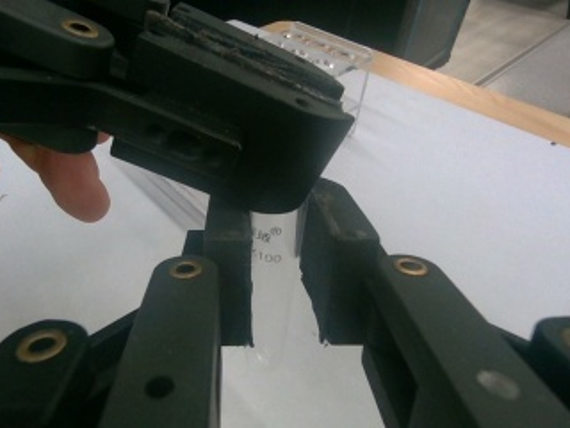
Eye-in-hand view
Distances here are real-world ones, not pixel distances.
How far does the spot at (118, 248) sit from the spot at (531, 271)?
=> Estimated: 25.4 cm.
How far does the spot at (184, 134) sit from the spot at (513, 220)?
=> Estimated: 26.4 cm.
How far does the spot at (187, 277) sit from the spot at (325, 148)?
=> Estimated: 4.5 cm.
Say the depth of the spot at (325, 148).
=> That's 9.3 cm.
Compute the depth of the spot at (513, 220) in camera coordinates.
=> Looks like 28.0 cm.
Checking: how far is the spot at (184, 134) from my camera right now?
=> 8.6 cm, roughly.
